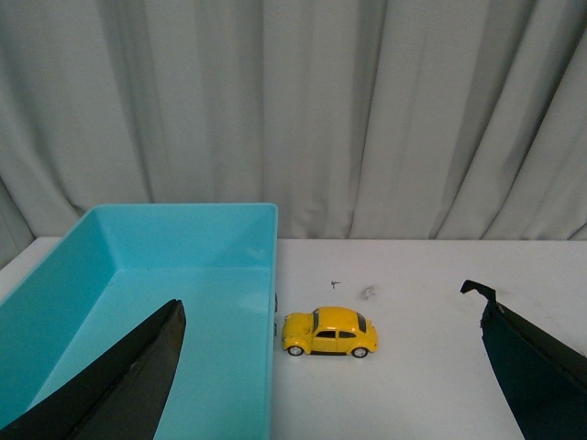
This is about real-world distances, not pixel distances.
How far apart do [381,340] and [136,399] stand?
14.94 inches

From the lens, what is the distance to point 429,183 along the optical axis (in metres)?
0.52

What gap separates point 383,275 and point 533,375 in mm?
445

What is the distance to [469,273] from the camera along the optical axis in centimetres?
52.6

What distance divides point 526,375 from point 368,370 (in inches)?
12.76

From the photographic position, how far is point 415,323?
0.44 m

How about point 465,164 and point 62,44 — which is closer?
point 62,44

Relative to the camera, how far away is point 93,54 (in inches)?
16.12

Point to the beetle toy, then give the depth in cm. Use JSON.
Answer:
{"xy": [329, 333], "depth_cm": 38.2}

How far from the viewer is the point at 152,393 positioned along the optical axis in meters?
0.08

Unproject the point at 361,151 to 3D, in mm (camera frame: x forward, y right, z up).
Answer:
(500, 94, 101)

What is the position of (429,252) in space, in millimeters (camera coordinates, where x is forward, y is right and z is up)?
(569, 212, -42)

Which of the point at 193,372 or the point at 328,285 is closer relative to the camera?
the point at 193,372

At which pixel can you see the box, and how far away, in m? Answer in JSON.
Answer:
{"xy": [184, 276], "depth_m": 0.504}

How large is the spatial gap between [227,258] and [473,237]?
0.40m

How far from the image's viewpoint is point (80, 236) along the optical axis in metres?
0.43

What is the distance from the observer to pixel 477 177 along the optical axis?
0.51m

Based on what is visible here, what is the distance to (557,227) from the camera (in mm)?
587
